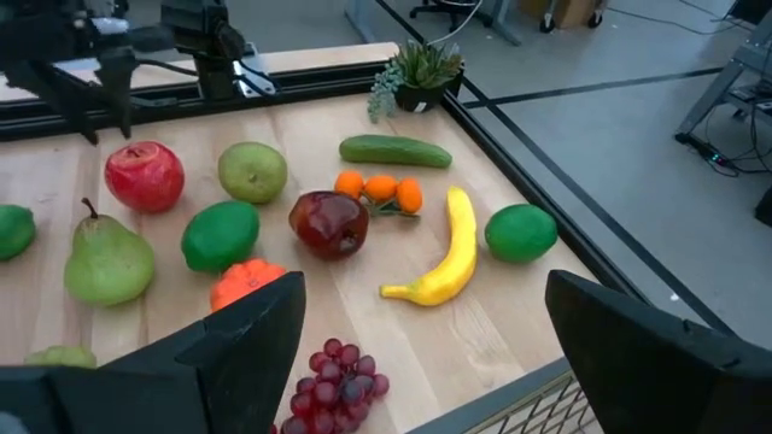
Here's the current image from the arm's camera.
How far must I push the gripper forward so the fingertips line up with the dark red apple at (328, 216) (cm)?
28.6
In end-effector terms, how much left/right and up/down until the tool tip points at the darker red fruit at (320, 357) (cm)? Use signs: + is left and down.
7.1, 17.9
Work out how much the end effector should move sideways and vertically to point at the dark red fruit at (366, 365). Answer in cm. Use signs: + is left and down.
3.0, 18.4
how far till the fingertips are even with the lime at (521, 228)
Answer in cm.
30.9
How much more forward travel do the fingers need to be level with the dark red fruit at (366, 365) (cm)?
17.7
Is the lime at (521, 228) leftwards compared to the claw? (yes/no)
No.
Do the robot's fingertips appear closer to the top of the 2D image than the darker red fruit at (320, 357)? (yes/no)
Yes.
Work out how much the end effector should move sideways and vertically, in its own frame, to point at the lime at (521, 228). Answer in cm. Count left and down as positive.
-13.9, 10.8
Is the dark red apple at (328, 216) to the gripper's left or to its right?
left
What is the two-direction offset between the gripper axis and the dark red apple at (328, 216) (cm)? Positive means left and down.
7.3, 8.5
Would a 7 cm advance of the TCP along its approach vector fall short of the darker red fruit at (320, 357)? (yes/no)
Yes.
